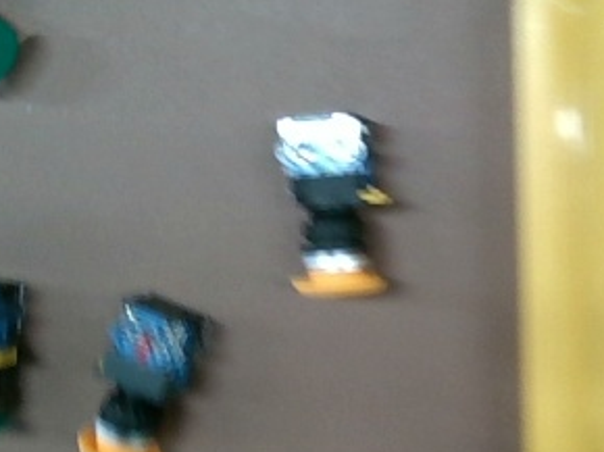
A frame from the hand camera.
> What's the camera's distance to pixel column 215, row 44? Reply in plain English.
The depth of pixel column 215, row 44 is 0.386 meters.
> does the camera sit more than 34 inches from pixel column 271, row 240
Nope.
